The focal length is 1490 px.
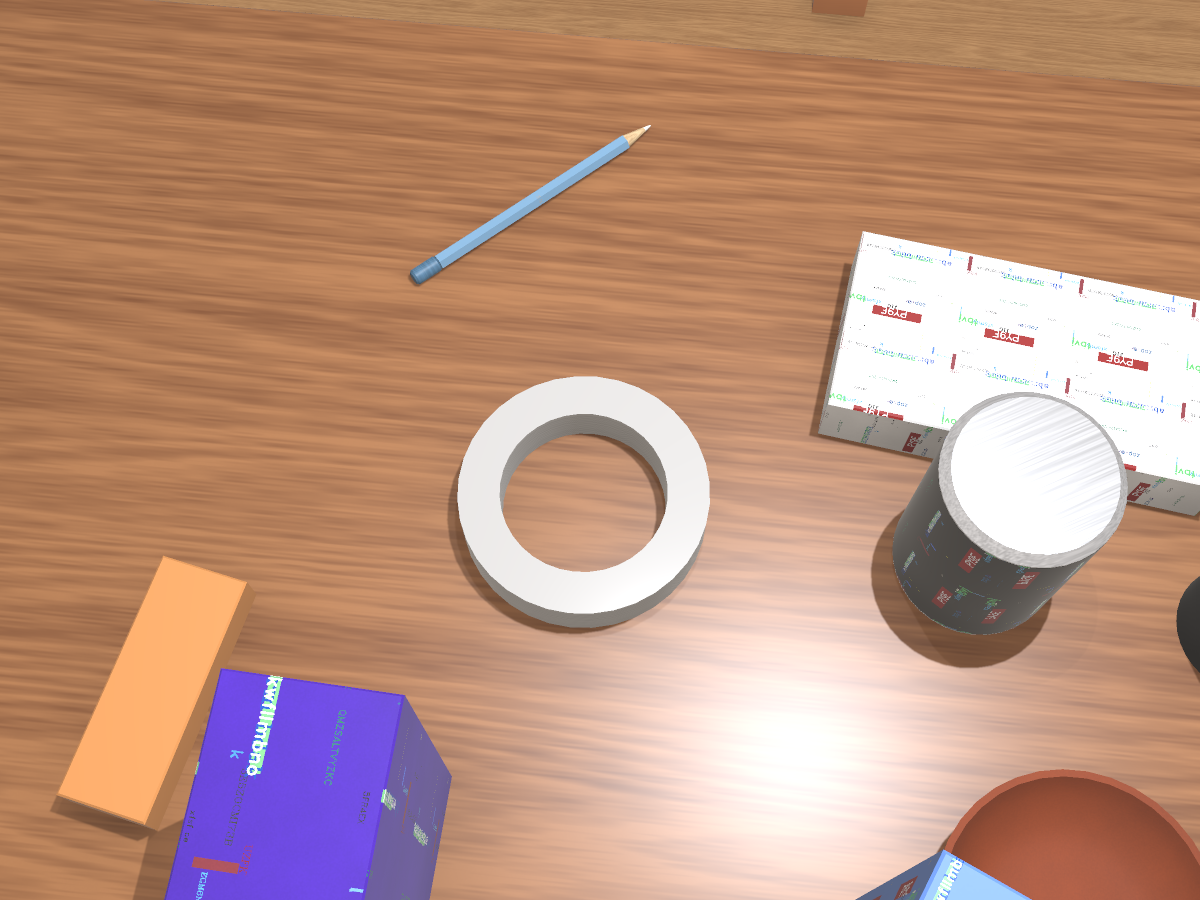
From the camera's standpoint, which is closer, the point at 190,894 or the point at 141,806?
the point at 190,894

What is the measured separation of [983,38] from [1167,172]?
1.228 meters

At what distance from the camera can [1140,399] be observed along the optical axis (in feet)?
2.214

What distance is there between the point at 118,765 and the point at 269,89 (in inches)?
14.06

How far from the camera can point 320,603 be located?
678mm

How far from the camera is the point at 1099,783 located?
0.621 meters

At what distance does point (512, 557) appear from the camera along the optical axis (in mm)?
661

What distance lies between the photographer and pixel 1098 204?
754 mm

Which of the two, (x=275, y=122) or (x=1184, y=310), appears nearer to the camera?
(x=1184, y=310)

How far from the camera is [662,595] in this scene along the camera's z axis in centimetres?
67.0

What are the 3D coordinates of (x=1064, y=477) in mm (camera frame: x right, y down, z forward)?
(182, 11, 582)

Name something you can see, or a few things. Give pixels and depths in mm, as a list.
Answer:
- pencil (524,207): 746 mm

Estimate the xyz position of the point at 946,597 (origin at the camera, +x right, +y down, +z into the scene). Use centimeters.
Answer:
(14.8, 6.3, 63.8)

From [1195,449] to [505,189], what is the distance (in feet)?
1.159

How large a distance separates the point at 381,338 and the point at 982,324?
0.286 m

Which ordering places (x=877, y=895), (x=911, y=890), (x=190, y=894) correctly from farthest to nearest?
1. (x=190, y=894)
2. (x=877, y=895)
3. (x=911, y=890)

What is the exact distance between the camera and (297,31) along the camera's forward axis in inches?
31.29

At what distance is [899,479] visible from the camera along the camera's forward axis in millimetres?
700
